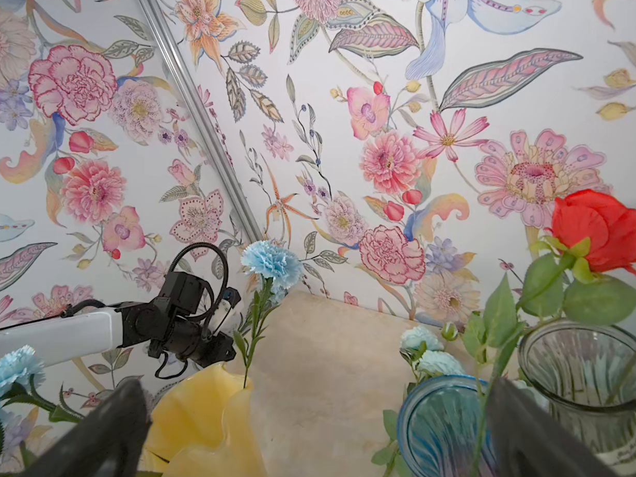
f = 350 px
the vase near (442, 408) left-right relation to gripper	right
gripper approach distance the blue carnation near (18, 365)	7 inches
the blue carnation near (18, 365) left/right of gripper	left
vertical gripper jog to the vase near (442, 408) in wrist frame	8 inches down
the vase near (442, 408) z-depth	13 inches
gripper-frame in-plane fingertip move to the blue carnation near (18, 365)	12 inches left, 8 inches down
